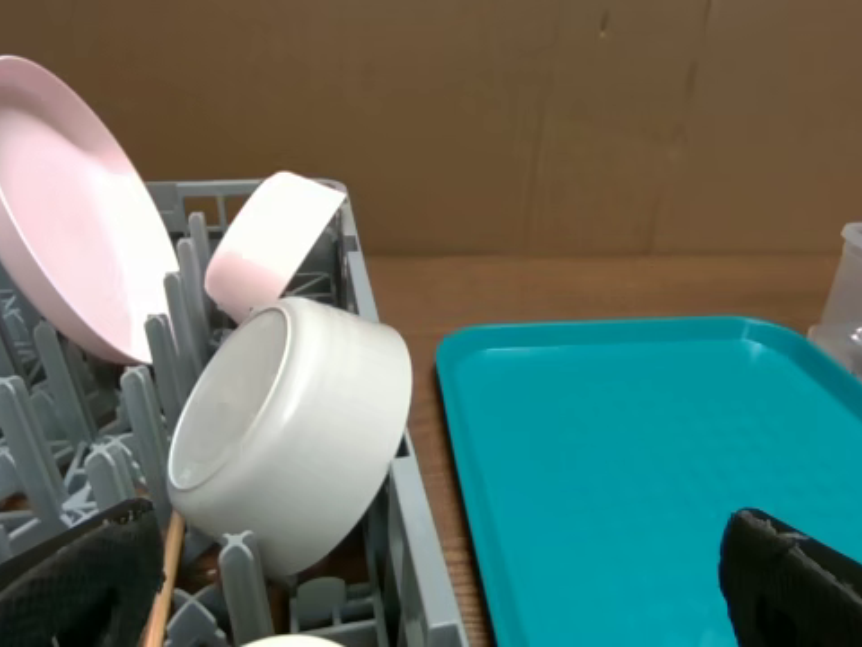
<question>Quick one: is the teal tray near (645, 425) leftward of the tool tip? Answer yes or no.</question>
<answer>no</answer>
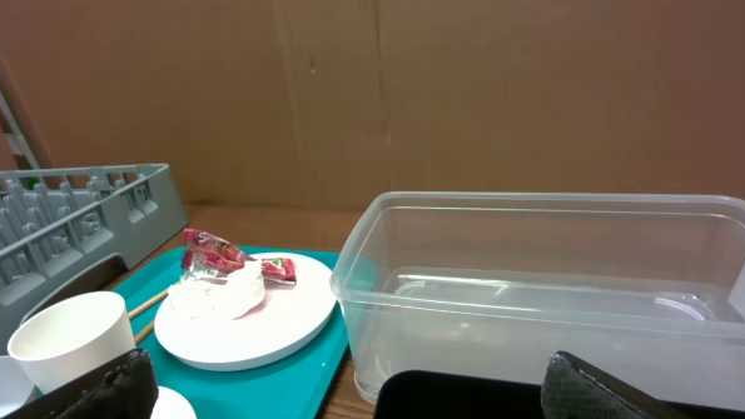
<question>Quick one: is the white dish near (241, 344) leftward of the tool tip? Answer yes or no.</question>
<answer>yes</answer>
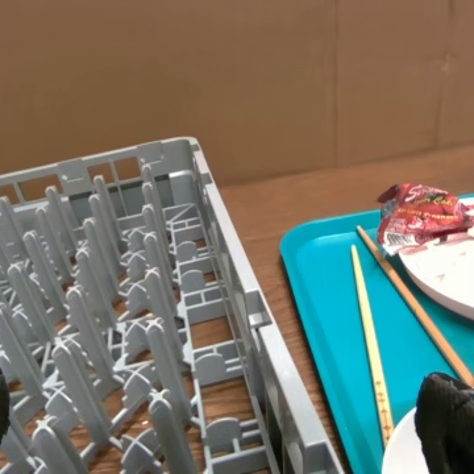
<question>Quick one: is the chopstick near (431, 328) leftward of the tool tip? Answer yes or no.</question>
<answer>no</answer>
